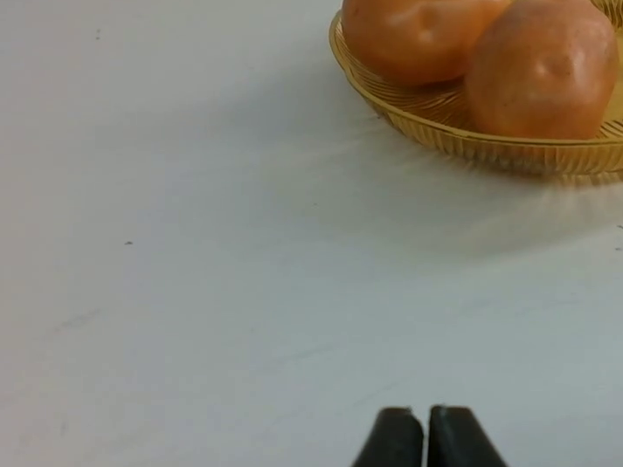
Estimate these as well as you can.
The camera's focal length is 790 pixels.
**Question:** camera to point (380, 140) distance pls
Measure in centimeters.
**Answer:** Around 40.9 centimeters.

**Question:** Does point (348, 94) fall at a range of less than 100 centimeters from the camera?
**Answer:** Yes.

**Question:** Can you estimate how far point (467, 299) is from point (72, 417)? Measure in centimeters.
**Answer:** Around 15.5 centimeters.

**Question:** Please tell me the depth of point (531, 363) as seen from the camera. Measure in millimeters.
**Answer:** Around 278 millimeters.

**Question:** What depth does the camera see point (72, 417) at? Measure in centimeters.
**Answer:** Around 30.3 centimeters.

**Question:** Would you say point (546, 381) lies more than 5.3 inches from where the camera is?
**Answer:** Yes.

